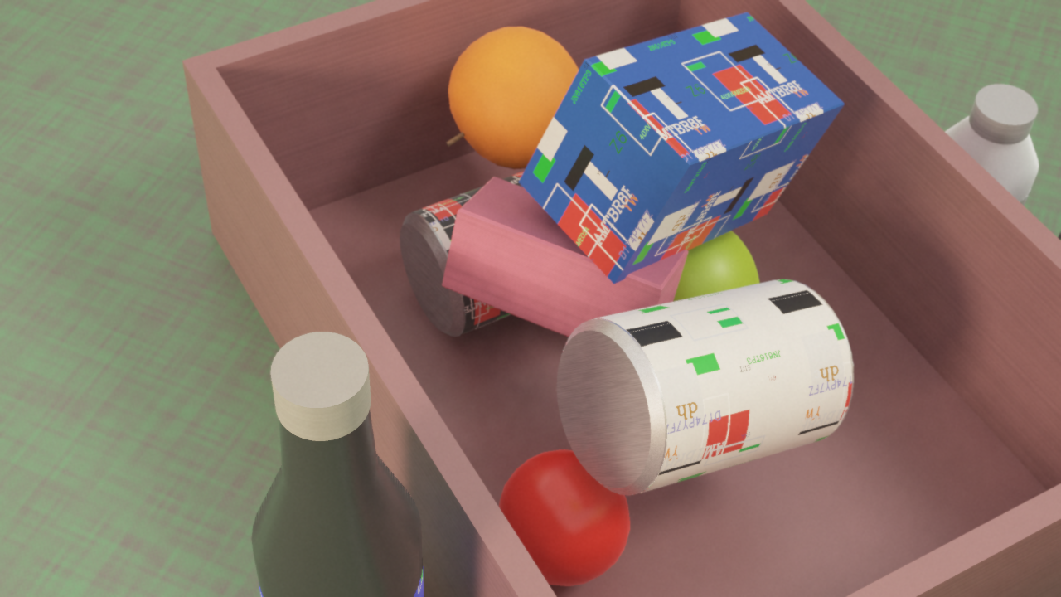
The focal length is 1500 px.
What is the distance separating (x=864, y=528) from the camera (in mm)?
702

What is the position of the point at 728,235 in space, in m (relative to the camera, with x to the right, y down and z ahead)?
(0.097, -0.031, 0.735)

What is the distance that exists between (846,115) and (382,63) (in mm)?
238

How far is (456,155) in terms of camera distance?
2.800ft

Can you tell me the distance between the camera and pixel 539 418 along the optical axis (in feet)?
2.417

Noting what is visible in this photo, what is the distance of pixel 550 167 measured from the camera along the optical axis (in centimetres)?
65.4

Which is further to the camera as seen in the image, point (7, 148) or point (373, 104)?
point (7, 148)

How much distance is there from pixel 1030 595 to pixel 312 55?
41.8cm

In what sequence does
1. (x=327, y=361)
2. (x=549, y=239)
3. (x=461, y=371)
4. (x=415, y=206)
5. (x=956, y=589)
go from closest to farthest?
(x=327, y=361)
(x=956, y=589)
(x=549, y=239)
(x=461, y=371)
(x=415, y=206)

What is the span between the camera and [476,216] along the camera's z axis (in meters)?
0.669

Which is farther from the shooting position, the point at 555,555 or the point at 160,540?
the point at 160,540

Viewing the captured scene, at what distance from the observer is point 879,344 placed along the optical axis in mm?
777

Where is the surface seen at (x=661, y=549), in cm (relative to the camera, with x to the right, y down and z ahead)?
(6.0, 11.5, 69.1)

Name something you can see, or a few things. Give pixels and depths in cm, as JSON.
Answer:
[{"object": "block", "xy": [541, 264], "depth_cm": 66.7}, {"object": "can", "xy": [703, 384], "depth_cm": 59.8}]

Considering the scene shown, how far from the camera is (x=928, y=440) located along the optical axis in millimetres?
737

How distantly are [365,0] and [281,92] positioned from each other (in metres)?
0.216

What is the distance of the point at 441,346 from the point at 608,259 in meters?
0.147

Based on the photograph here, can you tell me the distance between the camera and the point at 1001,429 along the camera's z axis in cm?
73.5
